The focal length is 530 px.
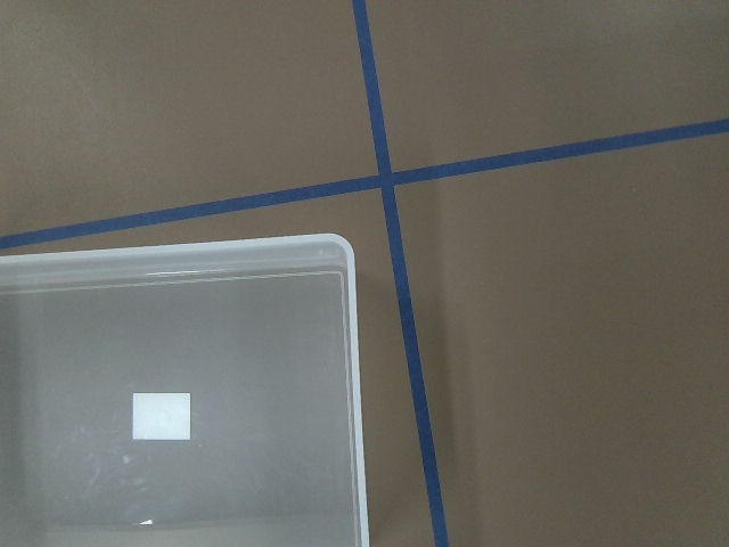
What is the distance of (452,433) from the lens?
0.392m

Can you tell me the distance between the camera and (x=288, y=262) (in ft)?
1.298

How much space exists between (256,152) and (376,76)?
10.9 cm

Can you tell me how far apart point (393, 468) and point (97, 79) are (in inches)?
15.08

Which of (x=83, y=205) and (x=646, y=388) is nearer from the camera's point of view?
(x=646, y=388)

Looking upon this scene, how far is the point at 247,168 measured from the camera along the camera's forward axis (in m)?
0.412

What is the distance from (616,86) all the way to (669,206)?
0.325 feet

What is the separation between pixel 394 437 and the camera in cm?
39.5

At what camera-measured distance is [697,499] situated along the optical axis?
38.0 cm

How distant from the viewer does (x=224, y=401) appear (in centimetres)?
40.1

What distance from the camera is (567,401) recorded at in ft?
1.277

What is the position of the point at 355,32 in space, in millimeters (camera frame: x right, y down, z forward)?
(-7, -190, 413)

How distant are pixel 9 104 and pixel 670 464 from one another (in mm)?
580

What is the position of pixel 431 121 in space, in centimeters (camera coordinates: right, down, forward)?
(5.1, -11.9, 40.6)

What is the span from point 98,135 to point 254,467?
0.943 feet

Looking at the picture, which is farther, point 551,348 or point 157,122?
point 157,122

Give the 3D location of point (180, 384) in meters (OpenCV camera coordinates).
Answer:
(-0.140, 0.082, 0.403)

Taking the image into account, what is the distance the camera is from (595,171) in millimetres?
397

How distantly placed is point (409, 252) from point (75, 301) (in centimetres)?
26.2

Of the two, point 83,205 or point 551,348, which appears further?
point 83,205

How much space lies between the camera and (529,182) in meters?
0.400
